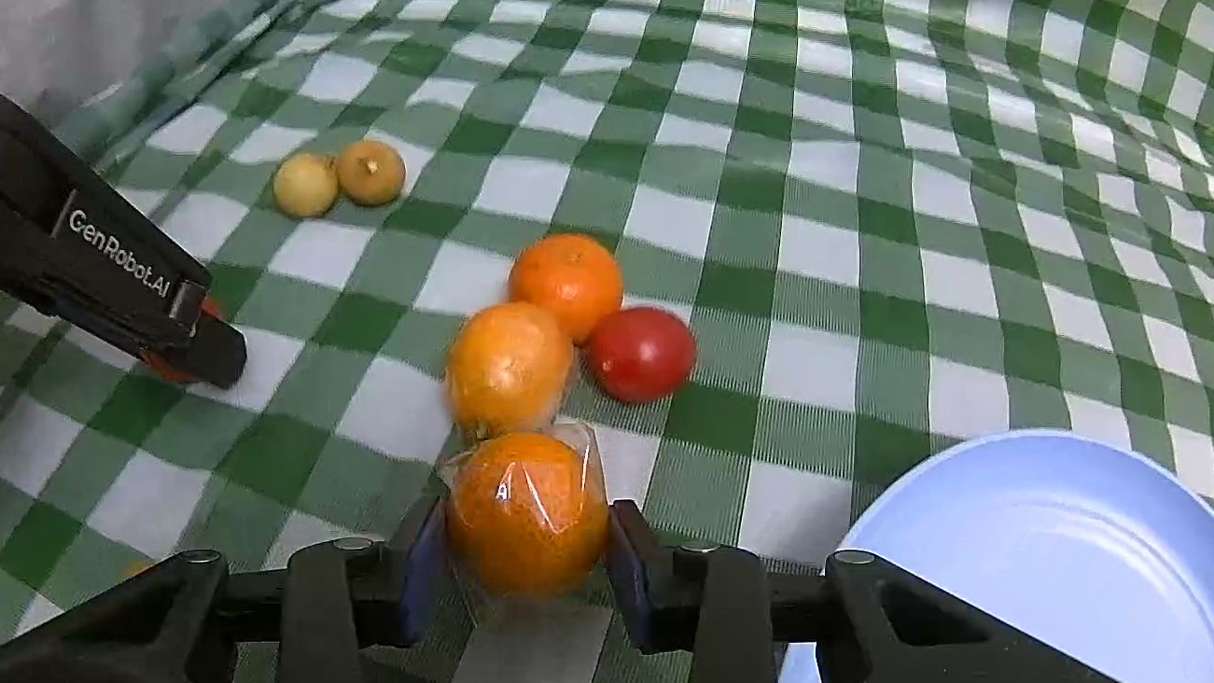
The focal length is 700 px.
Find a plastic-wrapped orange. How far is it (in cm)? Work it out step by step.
Pixel: (527, 514)
Opposite edges: (514, 431), (540, 596)
Span in the image = √((540 − 514)² + (596 − 431)²) = 167 px
True span ≈ 3.3 cm
Distance from the camera = focal length × true span / span in the image = 700 × 3.3 / 167 = 13.8 cm
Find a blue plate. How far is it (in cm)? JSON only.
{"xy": [1094, 565], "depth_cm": 15.5}
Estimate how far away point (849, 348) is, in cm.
22.3
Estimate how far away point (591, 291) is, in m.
0.215
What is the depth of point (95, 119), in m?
0.282
